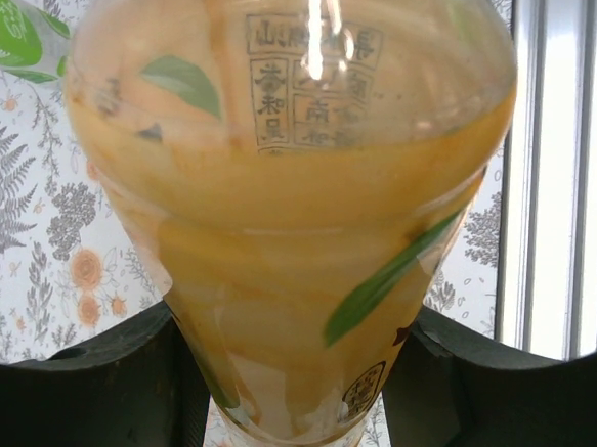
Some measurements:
[INFO] depth reading for the spot at (67,292): 41 centimeters
[INFO] est. distance the spot at (69,6) to the spot at (578,183): 50 centimeters
[INFO] depth gap the spot at (52,340) vs the spot at (25,42): 8 centimeters
[INFO] the spot at (552,68) depth estimate: 29 centimeters
[INFO] distance the spot at (552,68) to the spot at (130,264): 39 centimeters
[INFO] camera-to-spot at (130,264) distance: 39 centimeters
[INFO] the spot at (69,6) distance to camera: 42 centimeters
